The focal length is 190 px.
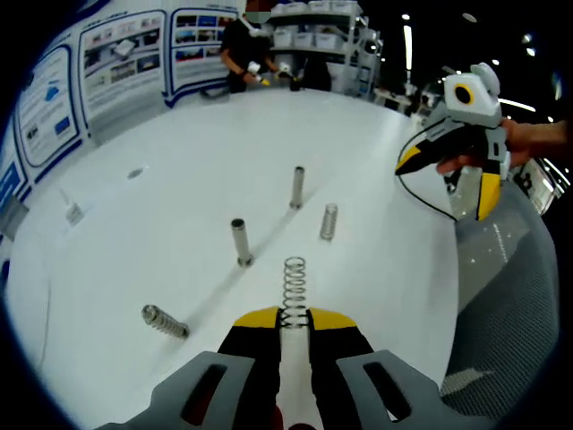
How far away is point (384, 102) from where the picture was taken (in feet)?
13.691

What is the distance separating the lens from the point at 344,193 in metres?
0.287

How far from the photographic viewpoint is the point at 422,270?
192 millimetres

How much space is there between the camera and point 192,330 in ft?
0.437

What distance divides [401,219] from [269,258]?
20.5 centimetres

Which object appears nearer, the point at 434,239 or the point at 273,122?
the point at 434,239

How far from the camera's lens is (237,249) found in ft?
0.556

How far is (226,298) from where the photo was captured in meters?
0.160

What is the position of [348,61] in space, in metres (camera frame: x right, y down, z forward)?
(0.654, -1.751, 1.487)

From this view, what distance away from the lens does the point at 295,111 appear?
65.8 centimetres

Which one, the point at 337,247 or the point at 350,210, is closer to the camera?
the point at 337,247

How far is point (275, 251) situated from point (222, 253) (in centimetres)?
5.8

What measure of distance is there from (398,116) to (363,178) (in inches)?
45.63

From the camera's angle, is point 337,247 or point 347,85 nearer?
point 337,247

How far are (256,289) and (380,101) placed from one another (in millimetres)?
5727

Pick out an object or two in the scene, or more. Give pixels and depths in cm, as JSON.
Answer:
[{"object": "small spring", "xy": [294, 282], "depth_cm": 17.8}]

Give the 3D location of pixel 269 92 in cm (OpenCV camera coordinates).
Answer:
(-12.9, -83.0, 104.3)

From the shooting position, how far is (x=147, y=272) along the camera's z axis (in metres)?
0.164
